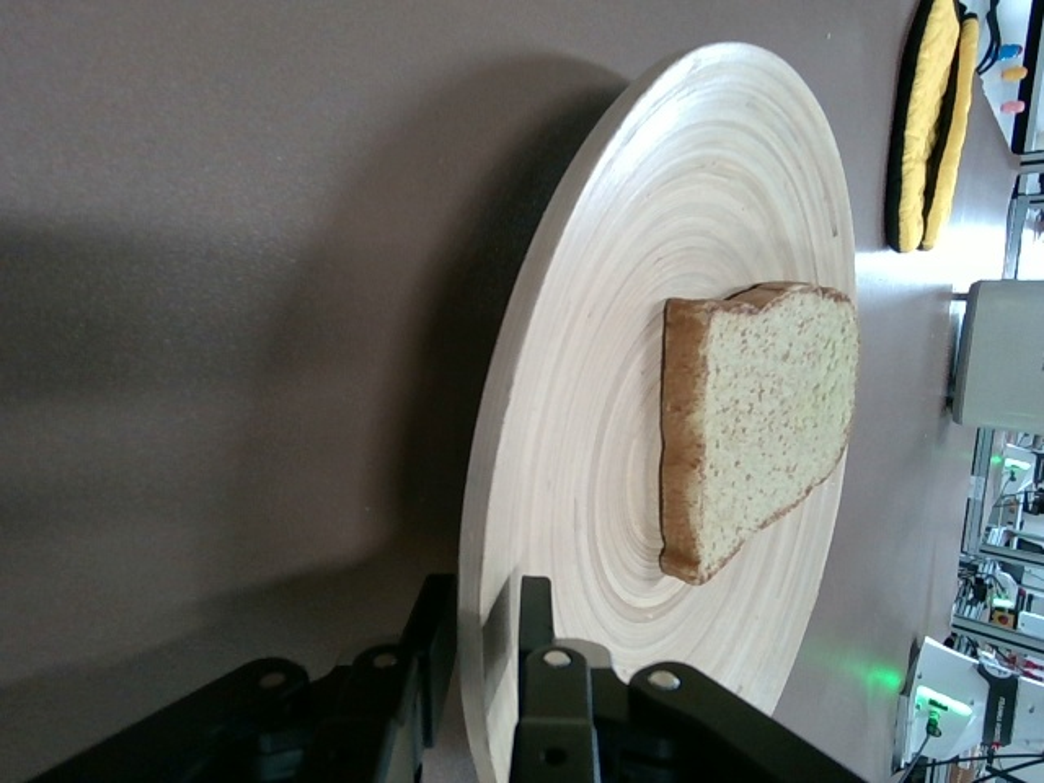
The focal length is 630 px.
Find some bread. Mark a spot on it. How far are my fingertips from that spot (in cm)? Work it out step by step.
Where the fingertips would meet: pixel (487, 637), depth ≈ 16.4 cm
Bread: pixel (759, 362), depth ≈ 26.6 cm
Ahead = object depth − fingertip depth = 26.6 − 16.4 = 10.2 cm
Right of the fingertips ≈ 10.8 cm
Down from the fingertips ≈ -7.7 cm
Distance = √(ahead² + right² + down²) = √(10.2² + 10.8² + (-7.7)²) = 16.7 cm
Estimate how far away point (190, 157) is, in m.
0.122
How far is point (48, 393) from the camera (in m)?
0.109
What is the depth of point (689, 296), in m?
0.251
